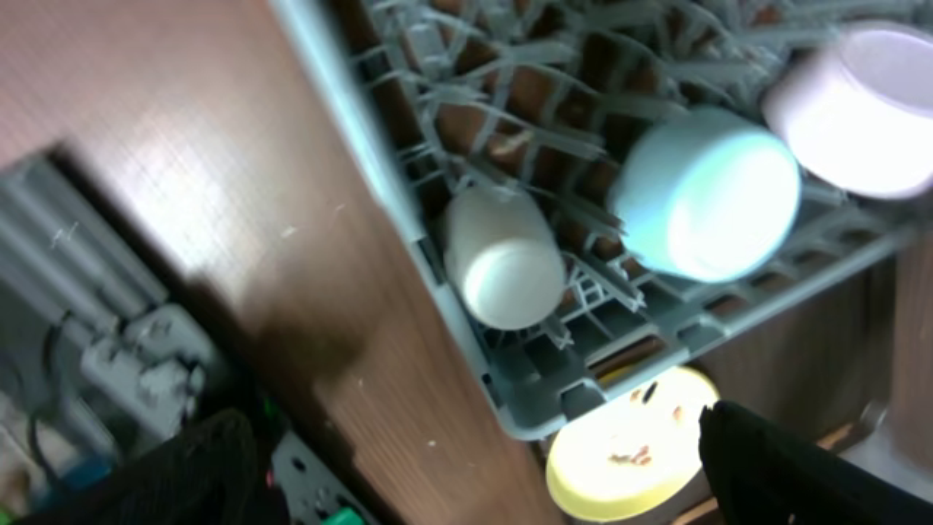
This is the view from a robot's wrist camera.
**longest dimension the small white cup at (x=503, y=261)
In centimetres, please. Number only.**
9.4

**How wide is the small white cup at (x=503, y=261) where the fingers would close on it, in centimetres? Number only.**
6.2

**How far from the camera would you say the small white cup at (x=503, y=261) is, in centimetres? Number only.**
25.6

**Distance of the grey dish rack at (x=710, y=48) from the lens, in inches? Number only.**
13.1

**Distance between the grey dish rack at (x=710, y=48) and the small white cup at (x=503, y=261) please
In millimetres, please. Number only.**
229

